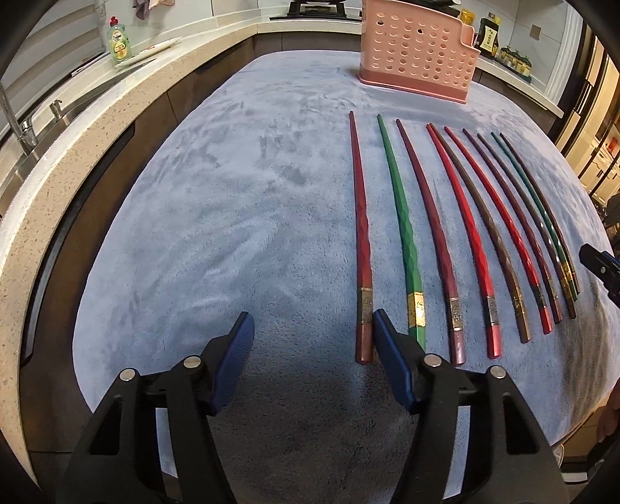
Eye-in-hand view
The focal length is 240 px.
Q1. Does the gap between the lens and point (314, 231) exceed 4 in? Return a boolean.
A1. true

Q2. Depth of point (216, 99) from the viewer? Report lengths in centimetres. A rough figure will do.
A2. The camera is 26 cm from point (216, 99).

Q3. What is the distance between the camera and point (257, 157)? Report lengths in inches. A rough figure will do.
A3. That's 7 in.

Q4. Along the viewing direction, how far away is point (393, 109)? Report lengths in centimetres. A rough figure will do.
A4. Its depth is about 23 cm.

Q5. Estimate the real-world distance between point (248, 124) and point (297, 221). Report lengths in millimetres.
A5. About 142 mm apart.

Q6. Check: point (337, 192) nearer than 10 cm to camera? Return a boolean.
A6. false

